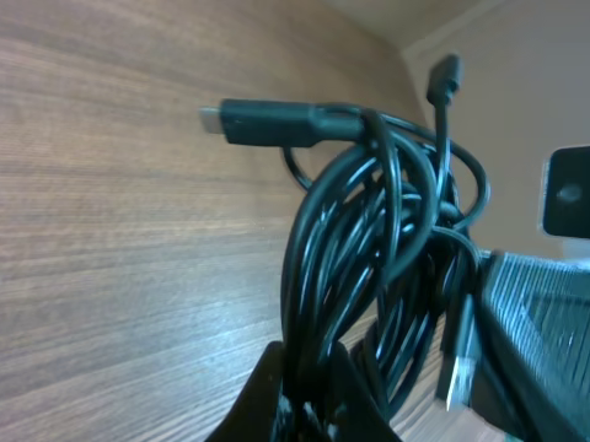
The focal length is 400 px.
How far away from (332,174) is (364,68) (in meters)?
0.682

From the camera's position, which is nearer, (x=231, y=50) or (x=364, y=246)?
(x=364, y=246)

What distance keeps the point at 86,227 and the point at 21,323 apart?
0.072m

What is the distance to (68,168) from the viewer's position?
0.920ft

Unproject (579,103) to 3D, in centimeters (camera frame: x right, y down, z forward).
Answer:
(51.8, -21.4, 70.1)

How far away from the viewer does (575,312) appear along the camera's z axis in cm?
10.5

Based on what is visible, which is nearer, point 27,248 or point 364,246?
point 364,246

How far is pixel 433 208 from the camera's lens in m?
0.100

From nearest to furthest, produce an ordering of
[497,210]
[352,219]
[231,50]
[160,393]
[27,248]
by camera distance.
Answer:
[352,219] < [27,248] < [160,393] < [231,50] < [497,210]

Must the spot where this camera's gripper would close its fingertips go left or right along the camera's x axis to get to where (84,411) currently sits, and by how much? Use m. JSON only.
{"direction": "left", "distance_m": 0.129}

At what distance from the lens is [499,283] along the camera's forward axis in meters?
0.105

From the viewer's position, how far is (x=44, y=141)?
0.275 m

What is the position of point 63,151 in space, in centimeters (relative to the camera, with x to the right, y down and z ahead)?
(-16.1, -4.8, 28.2)

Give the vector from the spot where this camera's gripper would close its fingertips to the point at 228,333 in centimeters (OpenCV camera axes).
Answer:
(-5.7, 5.9, 23.6)

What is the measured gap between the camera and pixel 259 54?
0.492m

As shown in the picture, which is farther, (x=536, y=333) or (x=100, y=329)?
(x=100, y=329)

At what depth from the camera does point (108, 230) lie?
287 millimetres

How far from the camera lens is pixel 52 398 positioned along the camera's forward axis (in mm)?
232

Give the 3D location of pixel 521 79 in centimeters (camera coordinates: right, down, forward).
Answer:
(44.3, -27.8, 75.9)

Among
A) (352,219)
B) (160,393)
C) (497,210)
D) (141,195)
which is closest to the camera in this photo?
(352,219)

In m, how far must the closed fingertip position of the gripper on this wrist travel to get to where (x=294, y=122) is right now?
0.058

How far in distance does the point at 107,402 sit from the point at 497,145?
0.805 metres

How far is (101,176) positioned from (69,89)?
0.230ft

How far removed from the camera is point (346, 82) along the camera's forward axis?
2.103 ft

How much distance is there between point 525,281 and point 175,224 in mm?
274

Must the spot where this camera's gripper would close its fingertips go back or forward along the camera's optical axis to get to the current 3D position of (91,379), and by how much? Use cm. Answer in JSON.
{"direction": "forward", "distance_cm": 15.4}

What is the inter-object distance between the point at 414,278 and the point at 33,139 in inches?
10.66
